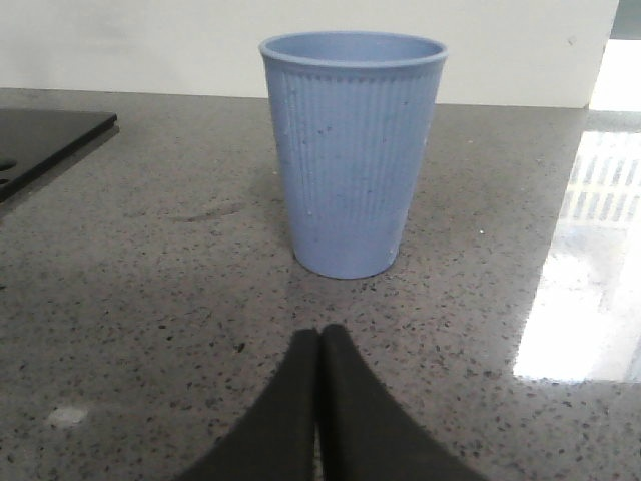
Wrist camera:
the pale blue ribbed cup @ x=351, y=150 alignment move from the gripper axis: 0.5 in to the right, then 1.2 in up
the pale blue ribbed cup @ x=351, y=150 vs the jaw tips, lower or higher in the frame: higher
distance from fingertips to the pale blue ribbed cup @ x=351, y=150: 4.3 in
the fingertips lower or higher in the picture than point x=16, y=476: higher
